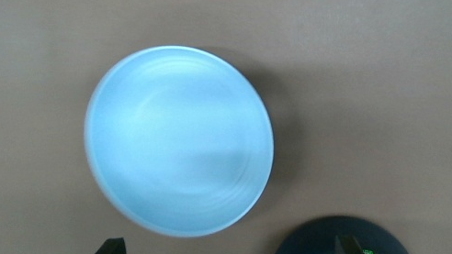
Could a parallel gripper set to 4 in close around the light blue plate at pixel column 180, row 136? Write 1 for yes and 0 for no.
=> 0
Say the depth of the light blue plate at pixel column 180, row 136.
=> 15.1 in
